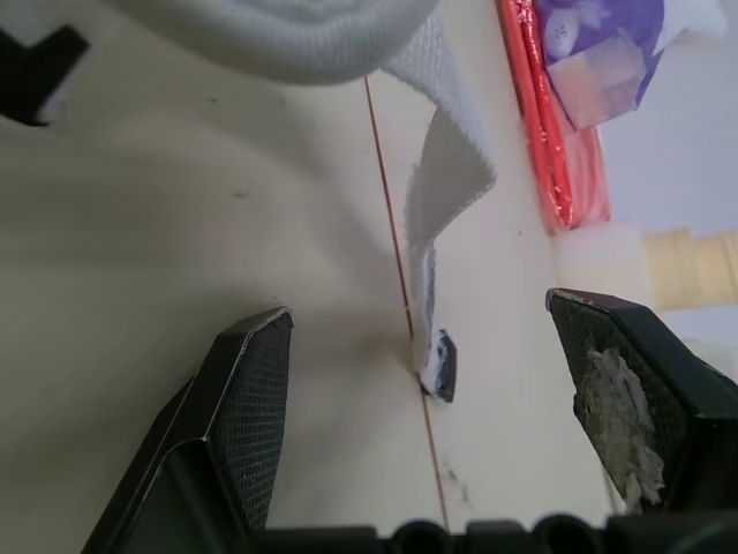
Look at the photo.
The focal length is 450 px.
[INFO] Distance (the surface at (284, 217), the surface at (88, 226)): 4.3 cm
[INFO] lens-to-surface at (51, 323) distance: 6.3 cm
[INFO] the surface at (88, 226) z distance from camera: 6.8 cm
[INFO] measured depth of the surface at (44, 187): 6.3 cm
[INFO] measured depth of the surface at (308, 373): 10.2 cm
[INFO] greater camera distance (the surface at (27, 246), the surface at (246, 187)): the surface at (246, 187)
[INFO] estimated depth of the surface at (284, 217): 10.4 cm
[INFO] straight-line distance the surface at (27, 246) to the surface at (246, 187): 4.3 cm
